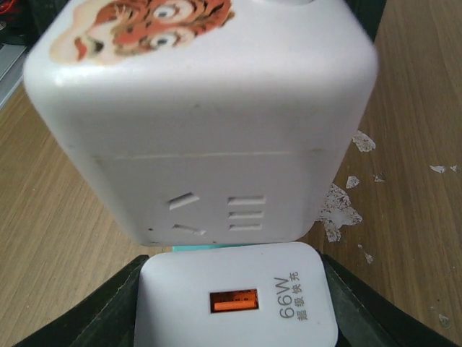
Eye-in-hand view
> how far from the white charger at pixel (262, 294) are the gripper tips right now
Approx. 2.5 cm
